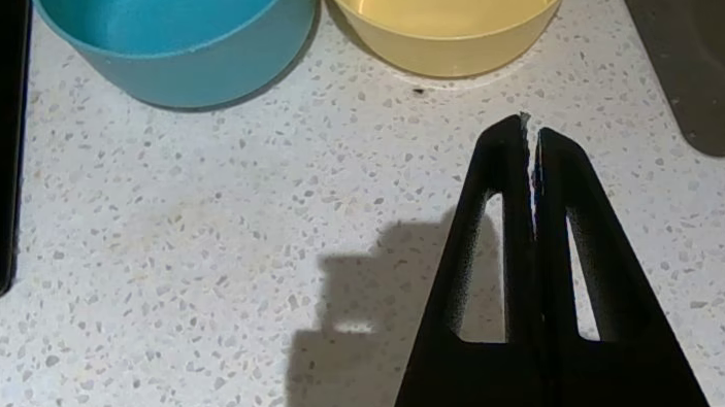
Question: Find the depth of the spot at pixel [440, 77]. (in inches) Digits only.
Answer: 12.2

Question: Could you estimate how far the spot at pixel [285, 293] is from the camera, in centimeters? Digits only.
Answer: 28.2

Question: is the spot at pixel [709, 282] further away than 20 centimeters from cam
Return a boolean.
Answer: True

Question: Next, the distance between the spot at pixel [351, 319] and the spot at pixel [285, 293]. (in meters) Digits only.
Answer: 0.030

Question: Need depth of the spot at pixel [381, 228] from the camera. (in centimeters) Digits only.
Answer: 28.6

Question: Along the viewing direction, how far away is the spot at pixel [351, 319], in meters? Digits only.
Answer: 0.273

